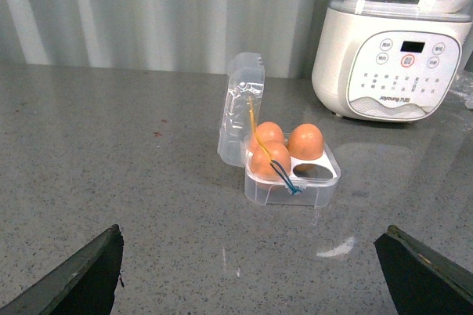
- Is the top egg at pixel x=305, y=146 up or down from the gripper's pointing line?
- down
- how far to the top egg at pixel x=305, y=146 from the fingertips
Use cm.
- 27 centimeters
